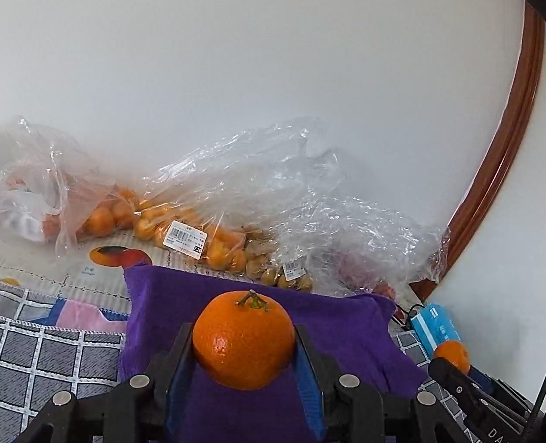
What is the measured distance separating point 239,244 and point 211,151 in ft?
0.44

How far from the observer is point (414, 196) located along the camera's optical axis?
1.763 feet

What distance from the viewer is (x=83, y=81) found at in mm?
282

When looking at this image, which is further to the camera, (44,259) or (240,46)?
(240,46)

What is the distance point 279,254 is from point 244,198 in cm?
9.2

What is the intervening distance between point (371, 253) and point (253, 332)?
32.8 cm

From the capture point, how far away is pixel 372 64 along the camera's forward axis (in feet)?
1.24

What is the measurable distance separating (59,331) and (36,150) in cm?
16.9

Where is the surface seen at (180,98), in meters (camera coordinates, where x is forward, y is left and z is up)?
(0.343, 0.126, 0.183)

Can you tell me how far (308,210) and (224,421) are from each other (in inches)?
11.67

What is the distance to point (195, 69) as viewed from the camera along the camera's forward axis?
1.076ft

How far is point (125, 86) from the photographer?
12.18 inches

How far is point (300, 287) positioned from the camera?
1.255ft

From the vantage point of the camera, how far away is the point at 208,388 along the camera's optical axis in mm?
200

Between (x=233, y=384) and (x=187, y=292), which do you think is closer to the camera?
(x=233, y=384)

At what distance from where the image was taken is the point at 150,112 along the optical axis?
340mm

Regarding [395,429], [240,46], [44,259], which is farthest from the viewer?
[240,46]

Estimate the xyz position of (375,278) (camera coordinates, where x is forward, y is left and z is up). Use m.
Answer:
(0.415, -0.171, -0.088)

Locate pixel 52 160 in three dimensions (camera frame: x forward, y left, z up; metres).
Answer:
(0.171, 0.187, 0.063)

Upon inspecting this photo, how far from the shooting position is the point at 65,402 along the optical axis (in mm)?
46

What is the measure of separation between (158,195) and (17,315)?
231mm

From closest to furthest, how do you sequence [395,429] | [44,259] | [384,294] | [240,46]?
[395,429], [44,259], [240,46], [384,294]

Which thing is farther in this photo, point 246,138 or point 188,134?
point 188,134
